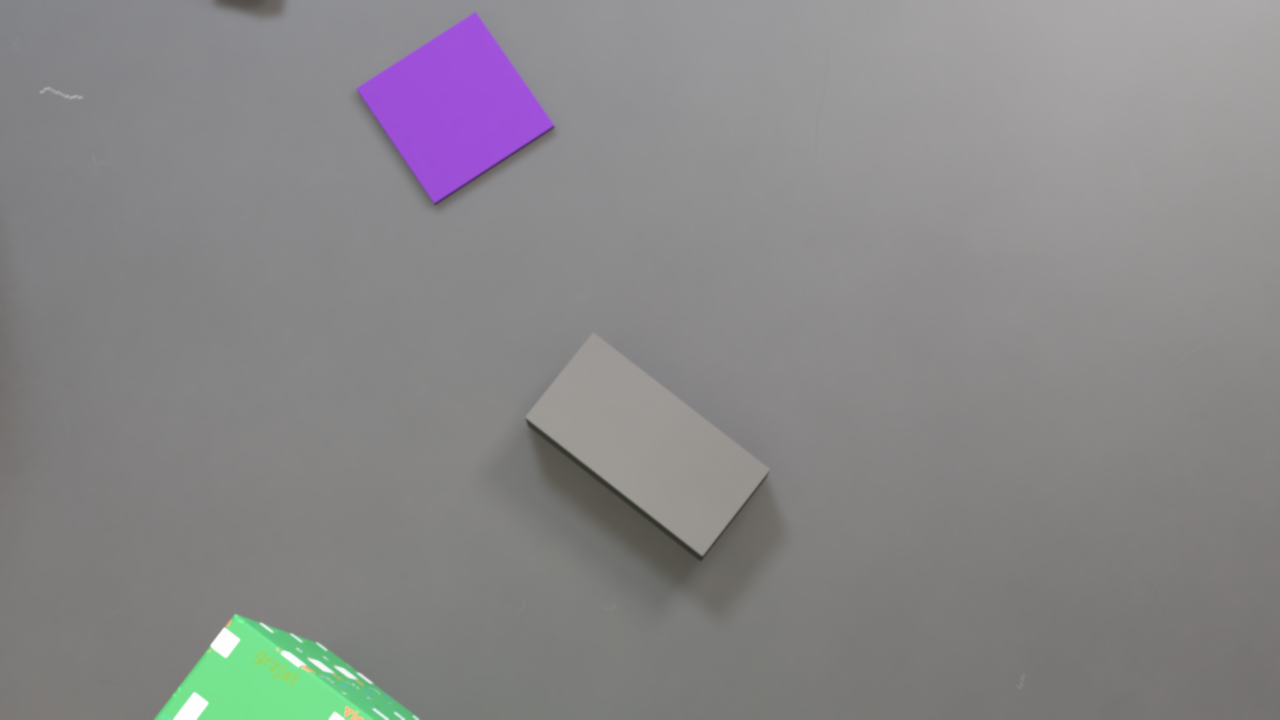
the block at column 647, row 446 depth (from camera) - 0.711 m.
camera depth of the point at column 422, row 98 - 0.749 m.
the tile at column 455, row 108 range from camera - 0.749 m.
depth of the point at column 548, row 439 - 0.723 m.
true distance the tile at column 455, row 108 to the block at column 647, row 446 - 0.135 m.
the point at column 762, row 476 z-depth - 0.709 m.
